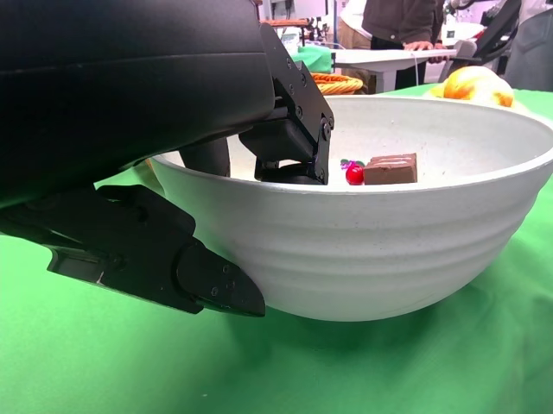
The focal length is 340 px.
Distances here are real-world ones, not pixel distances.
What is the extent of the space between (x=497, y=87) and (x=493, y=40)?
5.844ft

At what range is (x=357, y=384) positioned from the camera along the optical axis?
0.150 metres

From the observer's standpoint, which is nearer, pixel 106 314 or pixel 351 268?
pixel 351 268

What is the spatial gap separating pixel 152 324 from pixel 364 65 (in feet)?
4.011

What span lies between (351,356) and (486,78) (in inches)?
13.18

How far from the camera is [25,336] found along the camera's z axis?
184 mm

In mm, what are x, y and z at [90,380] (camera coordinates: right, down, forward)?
(-91, 82, 158)

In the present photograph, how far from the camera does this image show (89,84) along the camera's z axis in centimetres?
6.3

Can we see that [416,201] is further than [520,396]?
No

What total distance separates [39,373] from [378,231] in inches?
6.90

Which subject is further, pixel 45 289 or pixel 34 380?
pixel 45 289

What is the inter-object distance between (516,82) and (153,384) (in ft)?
4.669

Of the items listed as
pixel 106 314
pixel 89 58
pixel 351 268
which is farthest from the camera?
pixel 106 314

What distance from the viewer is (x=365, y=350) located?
0.544 ft

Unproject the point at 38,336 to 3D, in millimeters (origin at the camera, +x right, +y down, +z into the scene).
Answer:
(-134, 71, 184)

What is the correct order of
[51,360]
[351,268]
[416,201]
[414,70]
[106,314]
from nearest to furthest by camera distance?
[416,201], [351,268], [51,360], [106,314], [414,70]

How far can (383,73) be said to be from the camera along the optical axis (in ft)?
4.201

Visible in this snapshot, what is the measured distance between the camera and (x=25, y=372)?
0.164 m

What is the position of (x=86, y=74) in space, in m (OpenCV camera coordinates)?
(-0.037, -0.025, 0.063)

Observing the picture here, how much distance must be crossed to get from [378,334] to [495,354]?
5.5 cm

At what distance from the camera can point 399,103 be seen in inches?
11.10

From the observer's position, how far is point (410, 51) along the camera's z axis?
1.393 m

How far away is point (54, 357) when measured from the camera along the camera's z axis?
0.171 meters
